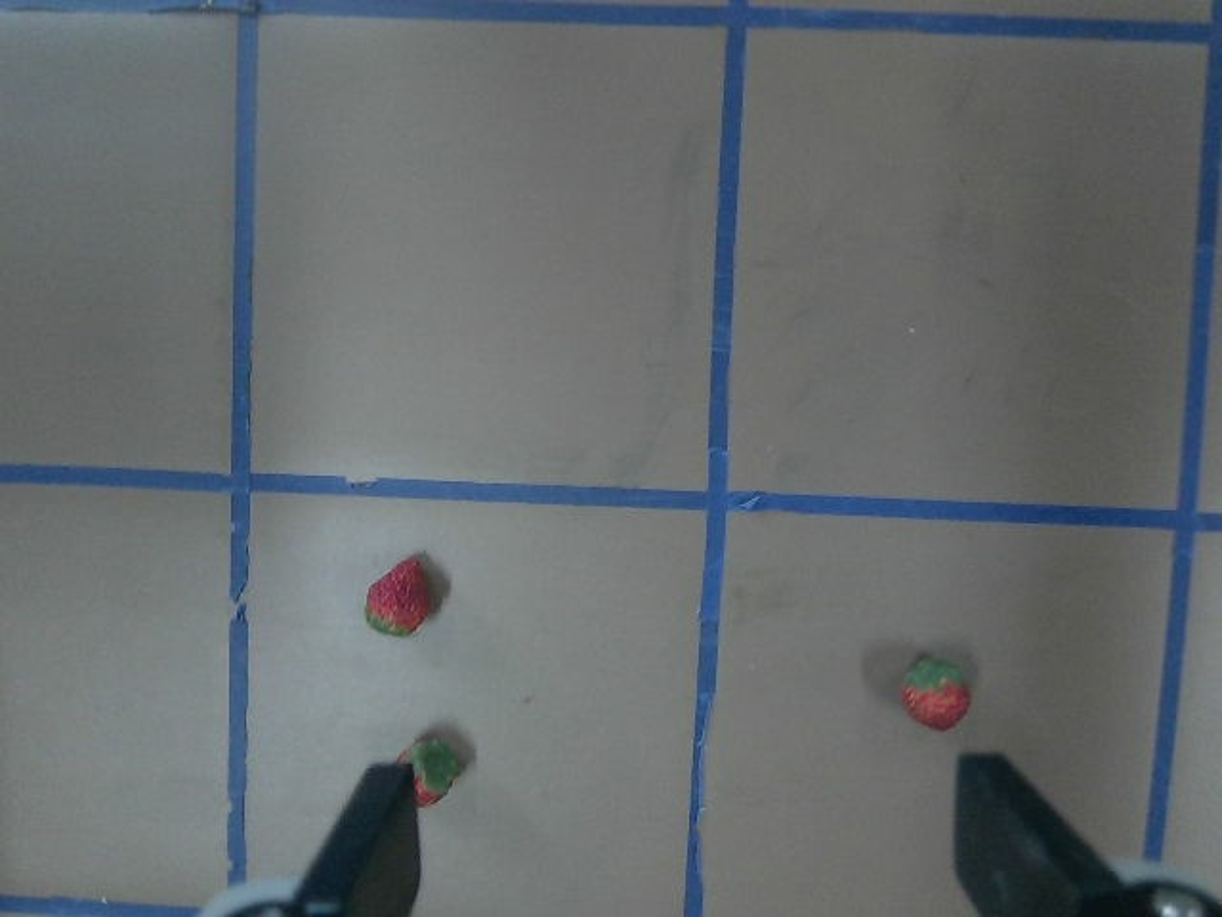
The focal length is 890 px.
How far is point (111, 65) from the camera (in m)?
0.438
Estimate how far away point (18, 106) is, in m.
0.441
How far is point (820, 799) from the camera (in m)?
0.463
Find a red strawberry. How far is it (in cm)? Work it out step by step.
Position in the image: (396, 602)
Edge pixels: (373, 628), (426, 575)
Span in pixels = √((426 - 373)² + (628 - 575)²) = 75 px
True span ≈ 3.6 cm
Distance = focal length × true span / span in pixels = 890 × 3.6 / 75 = 42.7 cm
